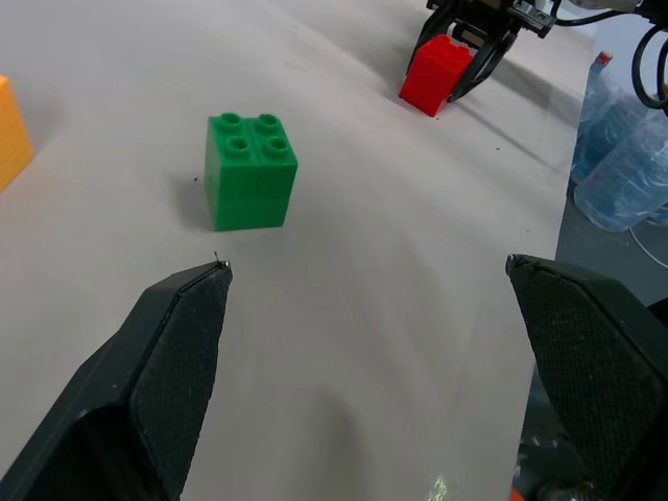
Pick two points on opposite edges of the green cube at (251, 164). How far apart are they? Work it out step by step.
Actual span ≈ 4.7 cm
Edge pixels: (251, 117), (251, 229)
Apparent span = 229 − 117 = 112 px
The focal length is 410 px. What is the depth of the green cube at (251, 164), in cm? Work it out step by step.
Depth = focal length × actual span / apparent span = 410 × 4.7 / 112 = 17.2 cm
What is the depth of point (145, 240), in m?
0.164
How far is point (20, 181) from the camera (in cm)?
16.7
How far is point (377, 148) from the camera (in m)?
0.251
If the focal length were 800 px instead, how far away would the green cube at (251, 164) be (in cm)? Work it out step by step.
Depth = focal length × actual span / apparent span = 800 × 4.7 / 112 = 33.6 cm
